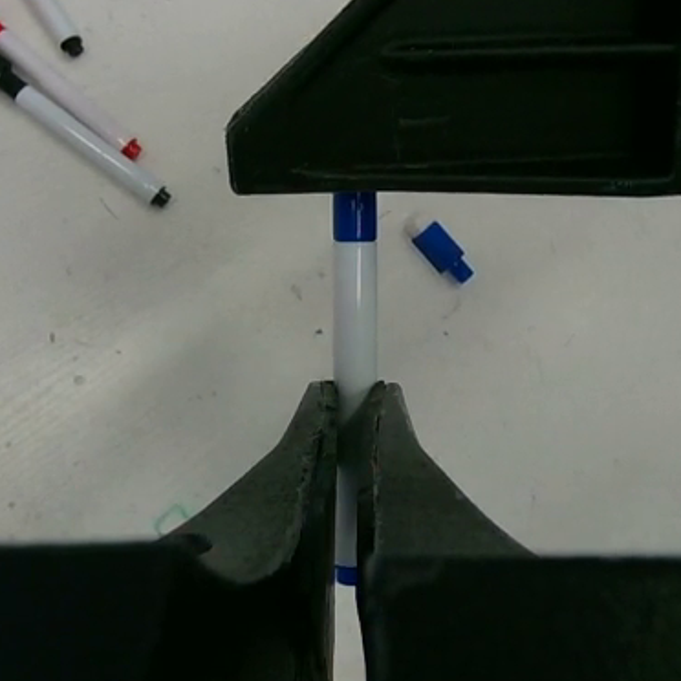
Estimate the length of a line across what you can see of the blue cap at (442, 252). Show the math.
Physical size: about 3.3 cm
Endpoints: (423, 230), (466, 280)
Size in the image = sqrt((466 - 423)^2 + (280 - 230)^2) = 66 px
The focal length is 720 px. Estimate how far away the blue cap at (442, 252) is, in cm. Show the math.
Distance = focal length * physical size / size in the image = 720 * 3.3 / 66 = 36.0 cm
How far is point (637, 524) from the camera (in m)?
0.37
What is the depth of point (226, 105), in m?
0.34
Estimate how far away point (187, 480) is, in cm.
27.4
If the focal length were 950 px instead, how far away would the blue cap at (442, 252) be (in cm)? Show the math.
Distance = focal length * physical size / size in the image = 950 * 3.3 / 66 = 47.5 cm
